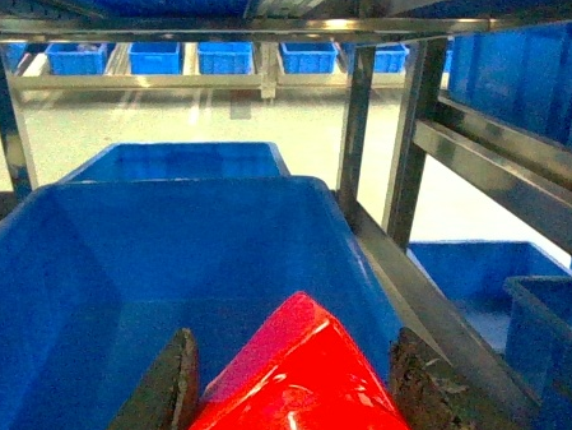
**Question:** Is the gap between the camera and the red block seen at column 312, row 428 smaller than 3 cm? Reply YES or NO.
**Answer:** NO.

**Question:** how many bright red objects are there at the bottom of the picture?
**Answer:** there's just one bright red object.

**Question:** Give me the range from the camera to the spot at pixel column 492, row 58. (Unit: centimeters) No need to be exact. Digits only.
**Answer:** 88

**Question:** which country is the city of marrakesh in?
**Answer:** marrakesh is in morocco.

**Question:** Which sits further from the lens, the spot at pixel column 49, row 338 or the shelf seen at column 395, row 171?
**Answer:** shelf seen at column 395, row 171

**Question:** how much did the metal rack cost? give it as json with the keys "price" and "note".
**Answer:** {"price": null, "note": "can't tell the price from a photo"}

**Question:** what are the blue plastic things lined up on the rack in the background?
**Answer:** blue storage bins

